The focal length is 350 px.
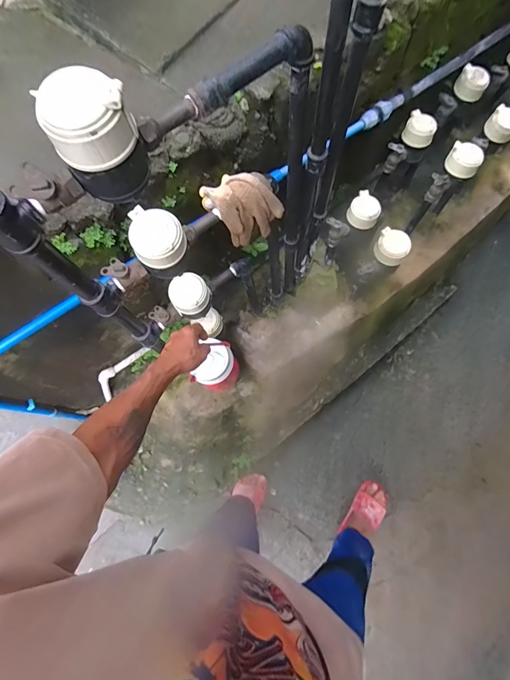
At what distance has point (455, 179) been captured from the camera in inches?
39.14

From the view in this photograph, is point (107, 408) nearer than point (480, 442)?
Yes

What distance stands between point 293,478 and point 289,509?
4.30 inches

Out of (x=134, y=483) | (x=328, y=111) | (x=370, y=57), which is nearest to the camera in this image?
(x=328, y=111)

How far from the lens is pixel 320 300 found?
116.8cm

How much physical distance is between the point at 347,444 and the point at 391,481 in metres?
0.213

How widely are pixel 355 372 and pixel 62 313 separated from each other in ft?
3.263

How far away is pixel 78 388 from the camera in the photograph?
102.6cm

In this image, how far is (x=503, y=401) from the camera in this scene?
143.9 cm

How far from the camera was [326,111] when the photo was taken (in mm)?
556

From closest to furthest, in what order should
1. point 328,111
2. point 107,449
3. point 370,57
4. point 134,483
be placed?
point 107,449 → point 328,111 → point 370,57 → point 134,483

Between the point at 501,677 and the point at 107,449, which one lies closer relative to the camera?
the point at 107,449

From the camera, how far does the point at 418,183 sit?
1.399m

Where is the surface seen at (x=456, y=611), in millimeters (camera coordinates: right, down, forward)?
(698, 939, 1218)

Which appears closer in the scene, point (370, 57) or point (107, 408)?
point (107, 408)

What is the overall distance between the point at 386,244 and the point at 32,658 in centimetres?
94.6

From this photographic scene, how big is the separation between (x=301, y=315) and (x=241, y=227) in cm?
53.4

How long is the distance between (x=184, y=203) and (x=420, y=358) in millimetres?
1153

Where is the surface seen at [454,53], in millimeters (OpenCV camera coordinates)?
(572, -823, 1011)

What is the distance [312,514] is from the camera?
4.266 feet

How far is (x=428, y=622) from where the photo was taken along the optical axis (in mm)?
1219

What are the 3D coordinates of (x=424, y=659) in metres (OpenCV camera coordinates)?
(0.570, 1.074, 1.181)

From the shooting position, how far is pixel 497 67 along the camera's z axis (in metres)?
1.180
